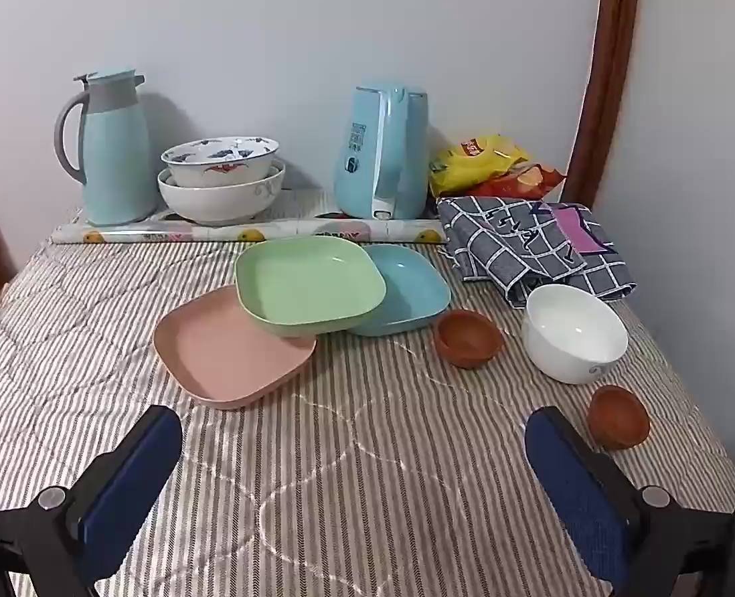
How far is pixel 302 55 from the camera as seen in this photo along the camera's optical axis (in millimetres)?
581

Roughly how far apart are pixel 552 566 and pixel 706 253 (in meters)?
0.521

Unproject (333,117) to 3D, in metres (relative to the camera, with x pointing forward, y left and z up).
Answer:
(0.652, 0.057, 0.308)

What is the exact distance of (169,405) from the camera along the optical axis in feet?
1.086

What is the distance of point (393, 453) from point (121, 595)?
244 millimetres

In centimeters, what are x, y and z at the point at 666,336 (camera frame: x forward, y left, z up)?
(56.8, -51.3, -6.7)

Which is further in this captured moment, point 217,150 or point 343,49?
point 217,150

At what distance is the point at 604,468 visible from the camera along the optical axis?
0.076 m

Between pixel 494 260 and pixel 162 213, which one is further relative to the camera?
pixel 162 213

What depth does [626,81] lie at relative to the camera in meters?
0.589

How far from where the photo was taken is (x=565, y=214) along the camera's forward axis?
1.905ft

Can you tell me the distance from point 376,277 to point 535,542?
0.945 feet

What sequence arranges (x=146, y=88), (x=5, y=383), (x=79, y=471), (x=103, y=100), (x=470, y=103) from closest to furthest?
(x=79, y=471) → (x=5, y=383) → (x=103, y=100) → (x=146, y=88) → (x=470, y=103)

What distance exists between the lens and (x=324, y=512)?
27.5 cm

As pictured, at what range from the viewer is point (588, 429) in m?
0.350

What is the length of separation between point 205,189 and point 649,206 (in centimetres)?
72.0

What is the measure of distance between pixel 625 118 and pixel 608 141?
0.215ft

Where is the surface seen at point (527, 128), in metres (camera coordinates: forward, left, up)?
(0.708, -0.312, 0.327)

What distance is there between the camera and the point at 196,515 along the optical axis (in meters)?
0.256

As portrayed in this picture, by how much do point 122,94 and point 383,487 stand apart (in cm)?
60.6

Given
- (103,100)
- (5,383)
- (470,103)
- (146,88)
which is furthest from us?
(470,103)

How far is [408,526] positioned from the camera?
0.272 meters

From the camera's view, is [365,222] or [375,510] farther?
[365,222]
